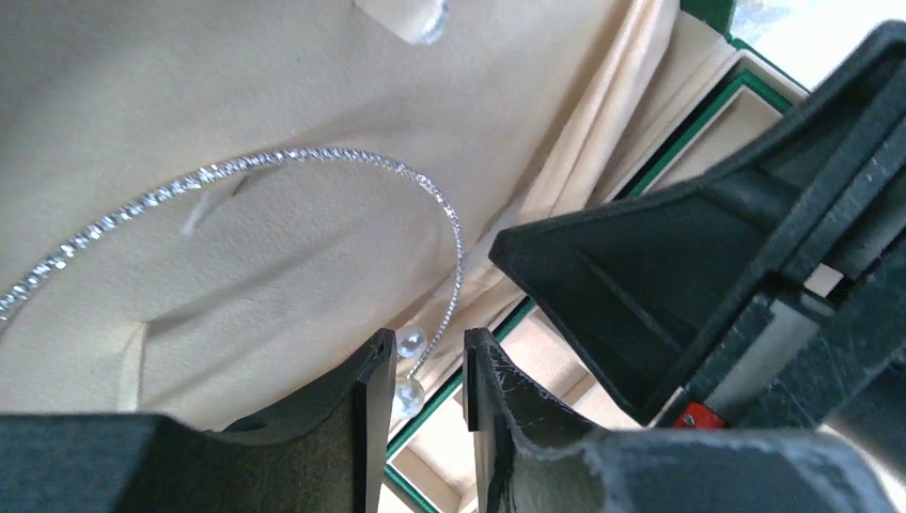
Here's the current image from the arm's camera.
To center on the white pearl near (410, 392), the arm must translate left.
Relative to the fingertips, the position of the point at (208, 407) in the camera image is lower.
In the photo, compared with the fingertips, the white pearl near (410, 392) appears lower.
